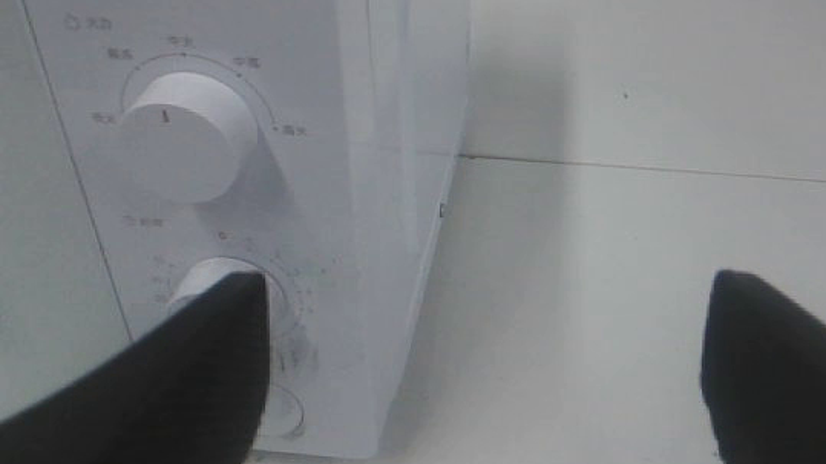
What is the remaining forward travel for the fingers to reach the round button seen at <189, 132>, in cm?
10.6 cm.
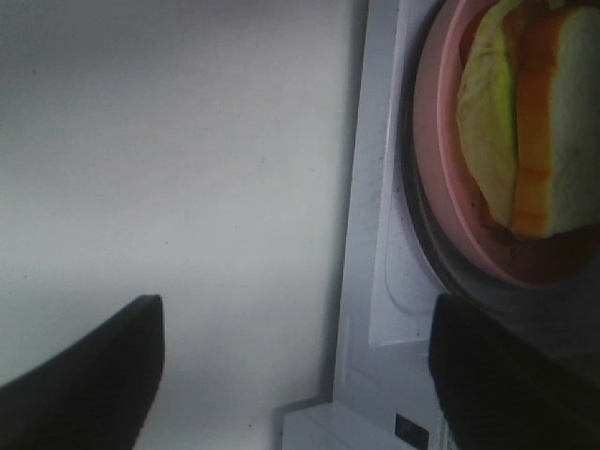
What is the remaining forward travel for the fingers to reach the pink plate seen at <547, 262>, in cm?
17.8 cm.
